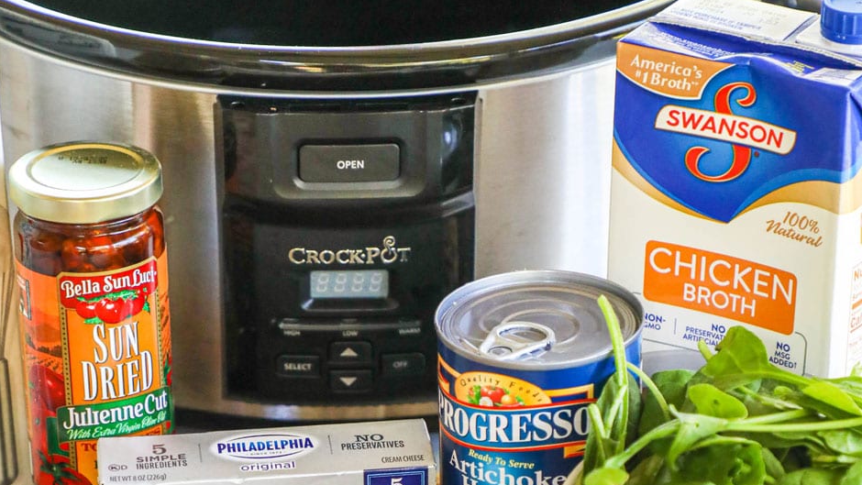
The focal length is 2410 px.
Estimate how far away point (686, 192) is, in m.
0.87
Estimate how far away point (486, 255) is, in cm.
97.6
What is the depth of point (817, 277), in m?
0.85
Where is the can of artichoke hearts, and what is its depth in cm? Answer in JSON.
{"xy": [520, 402], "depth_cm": 84.2}
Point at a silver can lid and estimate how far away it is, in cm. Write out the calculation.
Pixel: (534, 317)
Opposite edges: (435, 322), (642, 315)
Span in pixels = √((642 - 435)² + (322 - 315)²) = 207 px
True span ≈ 7.5 cm
Depth = focal length · true span / span in pixels = 2410 · 7.5 / 207 = 87.3 cm
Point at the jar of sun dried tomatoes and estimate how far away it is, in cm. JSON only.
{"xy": [88, 314], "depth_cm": 89.0}
